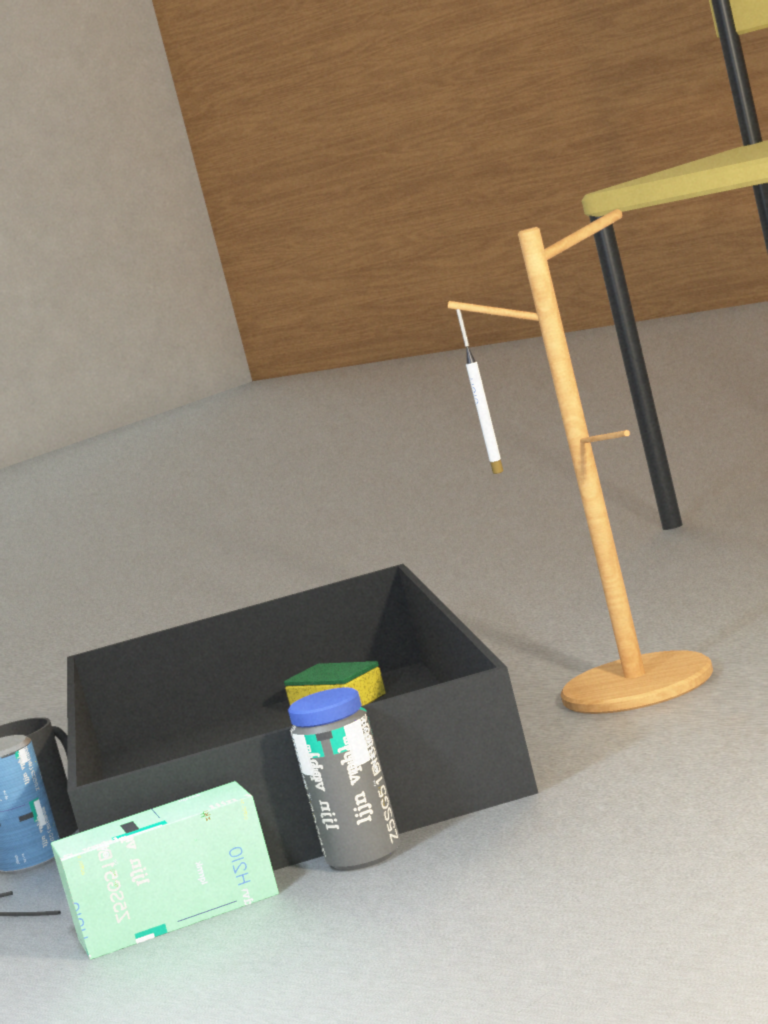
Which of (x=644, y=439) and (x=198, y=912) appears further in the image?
(x=644, y=439)

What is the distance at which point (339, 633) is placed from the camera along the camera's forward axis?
2502mm

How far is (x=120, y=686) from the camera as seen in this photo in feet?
8.11

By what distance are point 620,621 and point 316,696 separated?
420mm

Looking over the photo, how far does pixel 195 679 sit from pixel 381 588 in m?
0.24

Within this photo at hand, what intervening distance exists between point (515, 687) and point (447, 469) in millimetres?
1616

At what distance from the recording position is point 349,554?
3.33 m

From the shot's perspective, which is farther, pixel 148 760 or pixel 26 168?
pixel 26 168

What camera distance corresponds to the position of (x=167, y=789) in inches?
74.45

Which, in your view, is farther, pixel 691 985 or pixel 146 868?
pixel 146 868

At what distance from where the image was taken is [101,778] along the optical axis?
7.667 ft

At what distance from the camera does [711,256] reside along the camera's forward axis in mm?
5301

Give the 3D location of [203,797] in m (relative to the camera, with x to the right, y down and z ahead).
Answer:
(-0.155, 0.246, 1.865)

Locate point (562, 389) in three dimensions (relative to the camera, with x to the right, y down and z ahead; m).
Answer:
(0.176, -0.121, 2.135)

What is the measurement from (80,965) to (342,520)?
6.230 ft

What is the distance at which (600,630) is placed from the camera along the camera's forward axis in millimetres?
2467

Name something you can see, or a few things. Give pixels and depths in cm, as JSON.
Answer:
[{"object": "box", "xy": [164, 869], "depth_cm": 181.6}, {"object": "jar", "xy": [343, 779], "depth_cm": 184.1}]

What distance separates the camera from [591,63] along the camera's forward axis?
17.634ft
